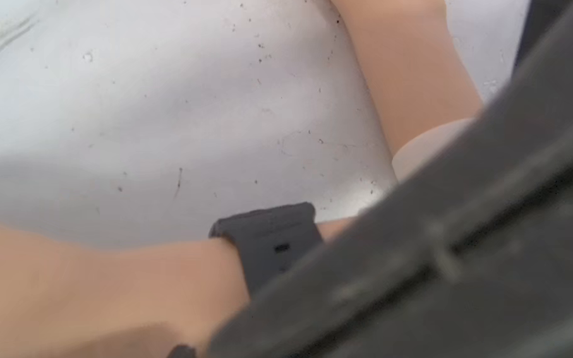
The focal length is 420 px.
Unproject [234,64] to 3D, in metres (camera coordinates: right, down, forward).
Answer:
(-0.026, -0.054, 0.206)

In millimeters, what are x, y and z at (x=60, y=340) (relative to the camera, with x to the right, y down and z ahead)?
(-52, 34, 104)

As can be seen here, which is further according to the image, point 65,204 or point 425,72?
point 425,72

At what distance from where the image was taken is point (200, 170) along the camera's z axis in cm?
18.6

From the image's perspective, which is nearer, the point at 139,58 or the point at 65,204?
the point at 65,204

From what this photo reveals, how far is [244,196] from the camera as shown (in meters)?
0.188

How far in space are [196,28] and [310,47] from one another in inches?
2.37

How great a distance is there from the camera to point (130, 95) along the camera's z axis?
0.186 m

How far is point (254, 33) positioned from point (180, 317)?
0.148 metres

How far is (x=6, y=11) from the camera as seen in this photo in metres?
0.181

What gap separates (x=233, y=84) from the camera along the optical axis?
0.665ft

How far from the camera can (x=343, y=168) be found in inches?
8.12

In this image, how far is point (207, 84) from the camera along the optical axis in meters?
0.199

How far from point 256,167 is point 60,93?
0.288 feet

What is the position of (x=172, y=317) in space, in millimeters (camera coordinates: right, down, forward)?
(-28, 31, 108)

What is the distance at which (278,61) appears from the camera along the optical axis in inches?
8.45

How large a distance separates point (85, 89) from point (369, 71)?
0.130 m

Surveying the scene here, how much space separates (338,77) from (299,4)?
4.7 centimetres

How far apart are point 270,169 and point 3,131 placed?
0.353 feet

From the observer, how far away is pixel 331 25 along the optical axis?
0.763 feet
